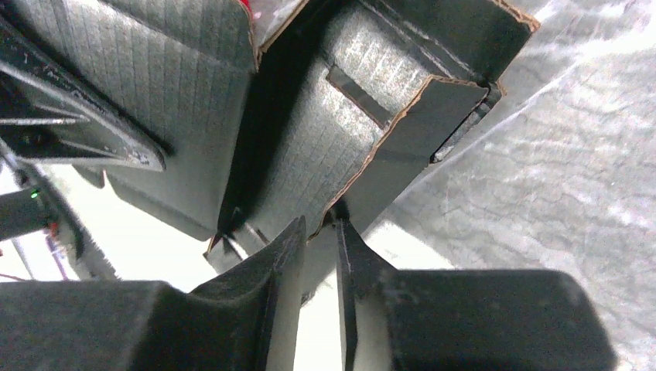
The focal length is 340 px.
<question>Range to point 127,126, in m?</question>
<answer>Close to 0.147 m.</answer>
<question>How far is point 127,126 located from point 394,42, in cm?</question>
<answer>About 12.0 cm.</answer>
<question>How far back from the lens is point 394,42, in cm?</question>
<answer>Point 394,42 sits about 10.4 cm away.</answer>
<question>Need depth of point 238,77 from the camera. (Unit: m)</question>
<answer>0.114 m from the camera.</answer>
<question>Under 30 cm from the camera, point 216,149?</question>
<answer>yes</answer>
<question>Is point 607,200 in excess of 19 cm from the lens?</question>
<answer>no</answer>
